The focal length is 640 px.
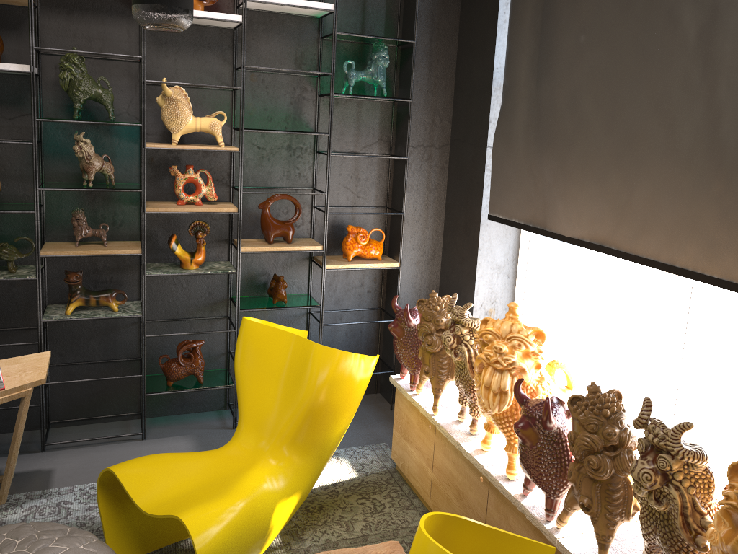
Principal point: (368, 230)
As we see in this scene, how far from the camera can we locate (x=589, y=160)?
2784 mm

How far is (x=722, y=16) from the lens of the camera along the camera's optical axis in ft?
7.19

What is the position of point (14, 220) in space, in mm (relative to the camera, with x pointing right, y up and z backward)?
(-1865, 55, -3356)

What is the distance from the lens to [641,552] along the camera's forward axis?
197 cm

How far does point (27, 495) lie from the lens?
2951 mm

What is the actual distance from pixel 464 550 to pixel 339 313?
8.43 ft

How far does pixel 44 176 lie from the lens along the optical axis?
3372 millimetres

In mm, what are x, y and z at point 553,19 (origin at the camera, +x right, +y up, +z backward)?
(871, 993, -3003)

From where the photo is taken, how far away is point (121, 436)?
3.48 m

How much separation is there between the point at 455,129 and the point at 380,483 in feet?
6.84

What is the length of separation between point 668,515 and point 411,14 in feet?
9.85

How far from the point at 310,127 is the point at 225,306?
1.20 m

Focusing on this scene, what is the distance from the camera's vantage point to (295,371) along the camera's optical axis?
2.69 metres

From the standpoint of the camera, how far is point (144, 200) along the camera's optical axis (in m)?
3.32

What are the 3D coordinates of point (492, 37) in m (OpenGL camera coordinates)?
(0.69, 1.07, -3.53)

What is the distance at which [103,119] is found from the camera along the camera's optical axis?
11.2 feet

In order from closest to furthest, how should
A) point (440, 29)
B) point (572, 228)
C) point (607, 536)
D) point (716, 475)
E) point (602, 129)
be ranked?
1. point (607, 536)
2. point (716, 475)
3. point (602, 129)
4. point (572, 228)
5. point (440, 29)

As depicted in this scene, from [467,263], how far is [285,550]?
1.86 meters

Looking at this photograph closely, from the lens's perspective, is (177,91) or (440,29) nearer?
(177,91)

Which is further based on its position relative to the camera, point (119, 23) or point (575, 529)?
point (119, 23)

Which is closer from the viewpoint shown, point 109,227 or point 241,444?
point 241,444

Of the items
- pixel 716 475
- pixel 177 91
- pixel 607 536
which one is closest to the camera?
pixel 607 536

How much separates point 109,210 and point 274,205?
924mm
